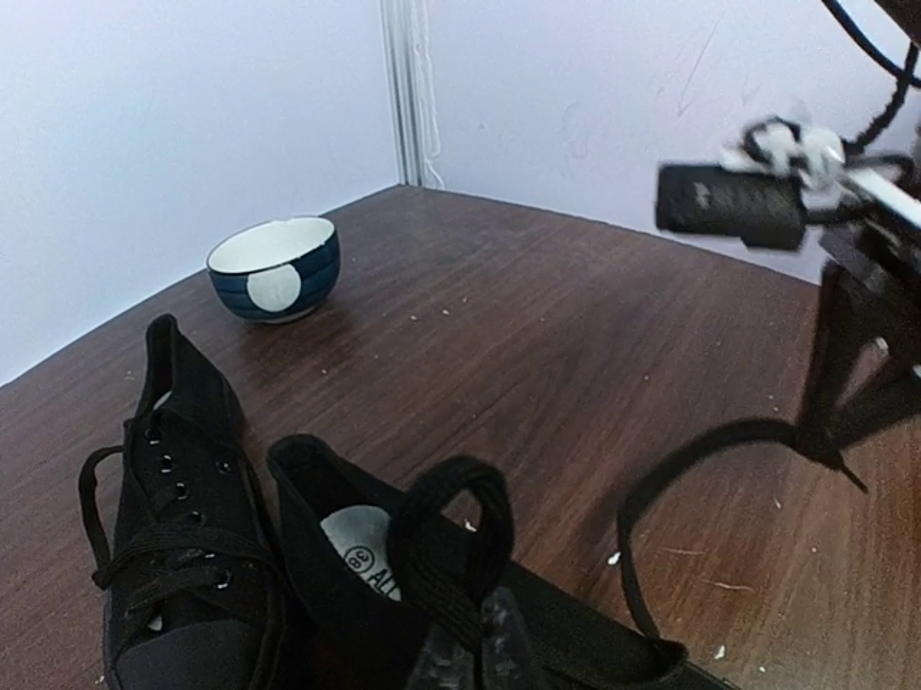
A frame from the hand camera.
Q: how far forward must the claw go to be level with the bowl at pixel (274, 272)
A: ~0.258 metres.
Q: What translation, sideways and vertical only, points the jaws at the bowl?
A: Left: 0.147 metres, up: 0.009 metres.
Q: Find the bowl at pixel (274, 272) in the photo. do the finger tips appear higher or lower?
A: Lower.
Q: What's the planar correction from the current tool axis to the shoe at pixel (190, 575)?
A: Left: 0.105 metres, down: 0.045 metres.
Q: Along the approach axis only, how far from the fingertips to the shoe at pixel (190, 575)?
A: ~0.035 metres.
